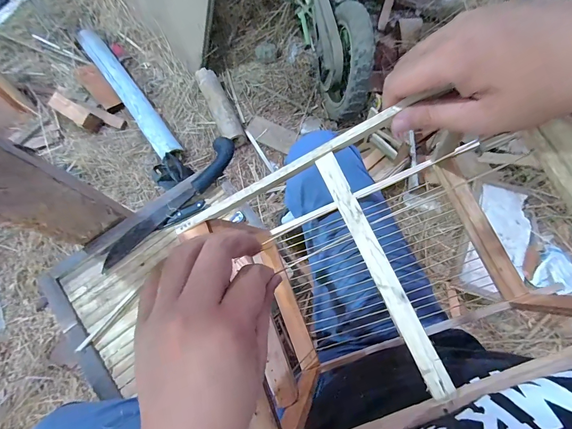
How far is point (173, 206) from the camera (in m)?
0.62
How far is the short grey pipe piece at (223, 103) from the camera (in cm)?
112.8
